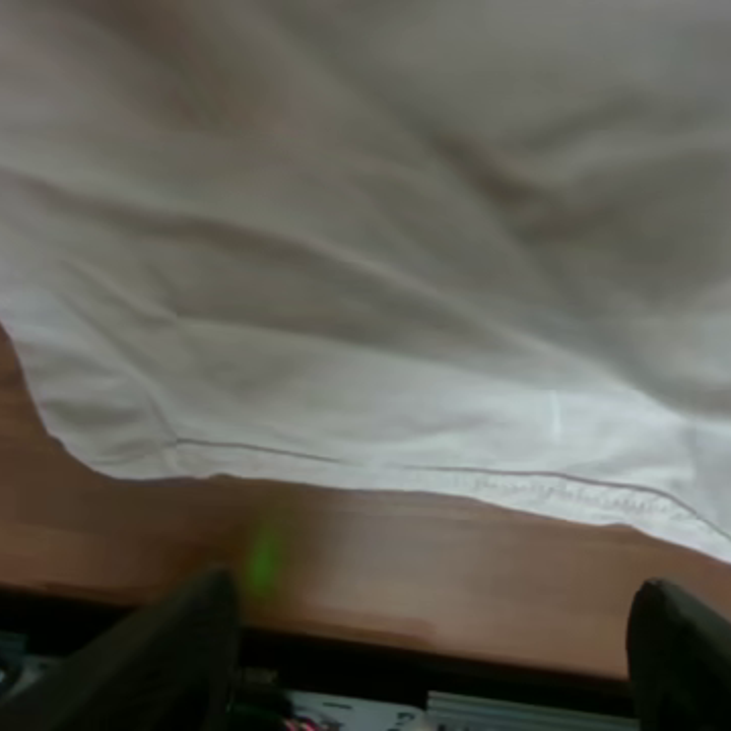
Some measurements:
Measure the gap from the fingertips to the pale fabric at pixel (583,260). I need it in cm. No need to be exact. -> About 8 centimeters from the pale fabric at pixel (583,260).
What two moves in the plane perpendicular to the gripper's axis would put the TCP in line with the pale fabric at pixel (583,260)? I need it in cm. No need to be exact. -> The sideways and vertical offset from the gripper's axis to the pale fabric at pixel (583,260) is 3 centimeters to the right and 3 centimeters up.
